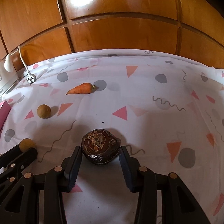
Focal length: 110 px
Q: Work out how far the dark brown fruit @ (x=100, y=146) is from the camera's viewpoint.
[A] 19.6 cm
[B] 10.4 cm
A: [B] 10.4 cm
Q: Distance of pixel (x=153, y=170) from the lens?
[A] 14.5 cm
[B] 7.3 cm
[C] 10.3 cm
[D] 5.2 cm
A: [C] 10.3 cm
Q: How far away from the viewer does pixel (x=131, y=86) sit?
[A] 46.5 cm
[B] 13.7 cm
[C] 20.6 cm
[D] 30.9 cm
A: [C] 20.6 cm
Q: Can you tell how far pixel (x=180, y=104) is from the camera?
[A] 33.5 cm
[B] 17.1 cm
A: [B] 17.1 cm
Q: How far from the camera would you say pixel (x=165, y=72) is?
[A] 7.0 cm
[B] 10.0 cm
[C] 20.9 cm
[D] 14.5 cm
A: [C] 20.9 cm
